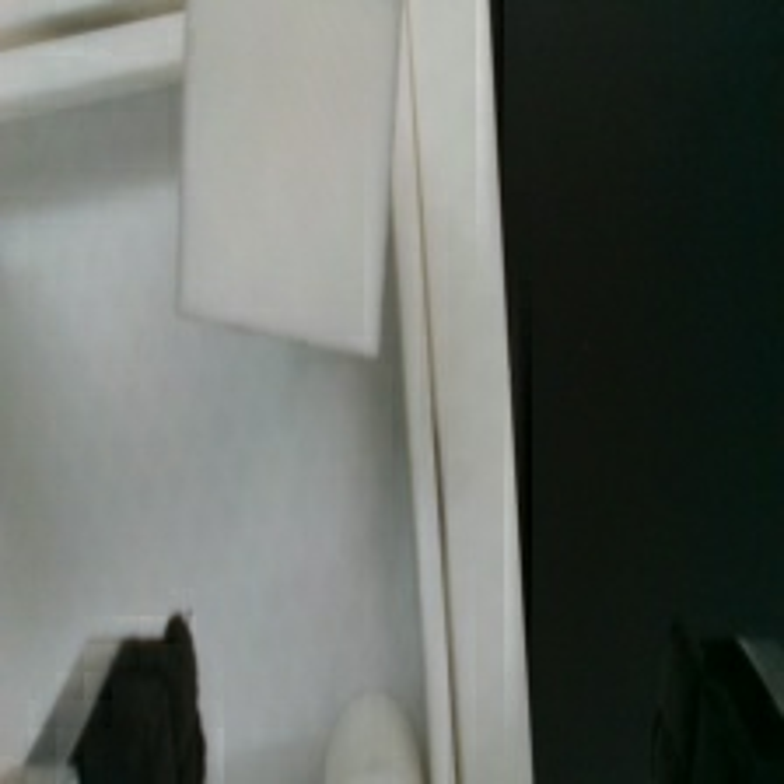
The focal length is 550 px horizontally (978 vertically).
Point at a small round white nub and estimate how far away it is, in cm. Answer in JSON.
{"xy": [372, 740], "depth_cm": 17.7}
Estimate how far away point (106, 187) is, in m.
0.165
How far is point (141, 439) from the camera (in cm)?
17.4
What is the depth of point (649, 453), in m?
0.188
